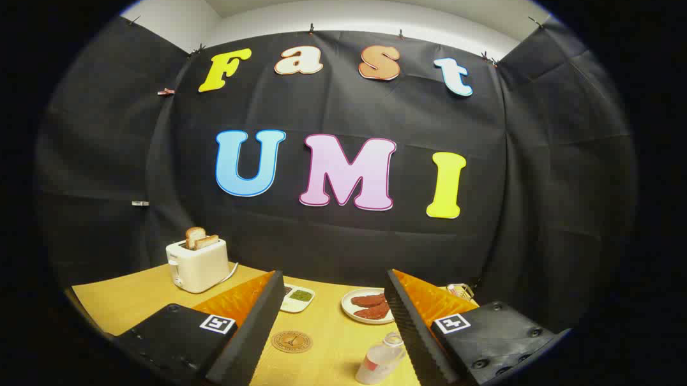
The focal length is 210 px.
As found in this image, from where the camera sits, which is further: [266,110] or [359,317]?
[266,110]

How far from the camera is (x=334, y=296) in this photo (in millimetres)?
626

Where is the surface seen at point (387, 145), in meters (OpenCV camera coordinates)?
(0.169, -0.207, 0.763)

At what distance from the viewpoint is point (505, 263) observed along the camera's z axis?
665mm

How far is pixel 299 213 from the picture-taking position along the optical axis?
0.78 m

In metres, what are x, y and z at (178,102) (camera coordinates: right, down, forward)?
(-0.980, -0.615, 0.836)

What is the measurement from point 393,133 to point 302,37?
789 mm

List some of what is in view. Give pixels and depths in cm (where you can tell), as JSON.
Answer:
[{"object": "pale label", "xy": [378, 364]}, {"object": "round brown coaster", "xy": [292, 341], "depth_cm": 35.9}, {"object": "yellow wooden table", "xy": [117, 304]}]

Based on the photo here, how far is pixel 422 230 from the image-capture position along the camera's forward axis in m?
0.75

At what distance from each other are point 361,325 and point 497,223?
0.73 meters

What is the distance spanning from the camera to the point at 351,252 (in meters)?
0.77

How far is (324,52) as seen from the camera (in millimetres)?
775

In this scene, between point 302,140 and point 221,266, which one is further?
point 302,140

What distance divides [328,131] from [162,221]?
1019 mm

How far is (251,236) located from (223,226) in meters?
0.15

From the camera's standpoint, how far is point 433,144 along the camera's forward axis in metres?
0.75

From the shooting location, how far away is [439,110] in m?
0.75

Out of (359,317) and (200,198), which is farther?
(200,198)
